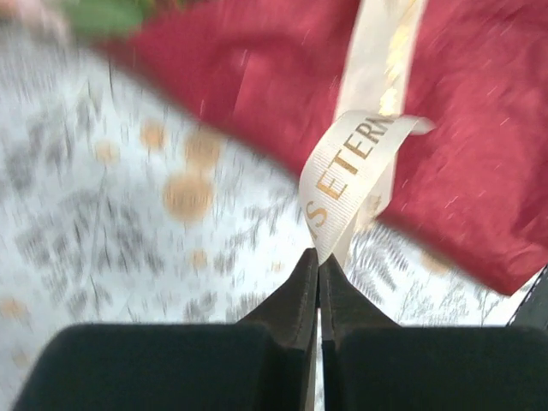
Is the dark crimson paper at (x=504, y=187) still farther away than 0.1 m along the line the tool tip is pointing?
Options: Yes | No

Yes

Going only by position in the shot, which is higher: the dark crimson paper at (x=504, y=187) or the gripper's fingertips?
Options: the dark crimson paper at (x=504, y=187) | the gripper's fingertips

the dark crimson paper at (x=504, y=187)

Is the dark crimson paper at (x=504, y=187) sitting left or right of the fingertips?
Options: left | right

right

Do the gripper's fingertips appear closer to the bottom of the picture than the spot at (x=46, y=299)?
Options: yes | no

no

